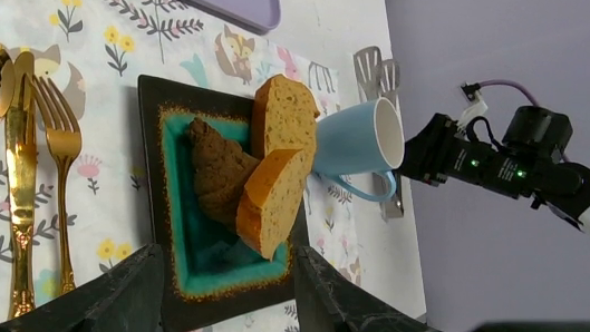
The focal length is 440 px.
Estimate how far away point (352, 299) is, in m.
0.096
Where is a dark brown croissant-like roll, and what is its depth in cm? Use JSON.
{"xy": [219, 163], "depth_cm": 36.9}
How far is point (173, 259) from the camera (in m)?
0.354
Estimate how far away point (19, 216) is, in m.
0.281
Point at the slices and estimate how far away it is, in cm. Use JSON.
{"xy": [272, 202], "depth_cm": 34.3}
